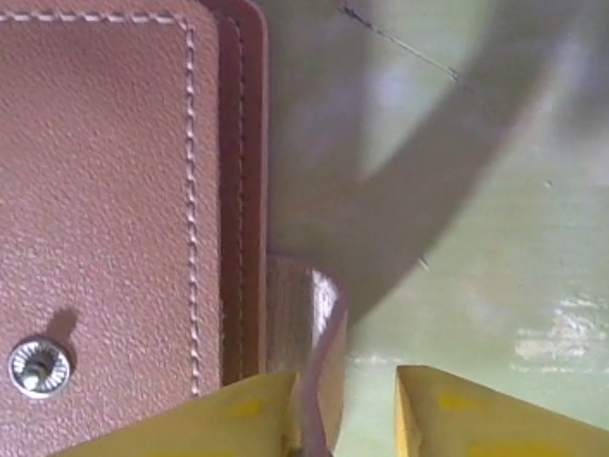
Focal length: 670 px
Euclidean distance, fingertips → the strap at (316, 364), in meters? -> around 0.011 m
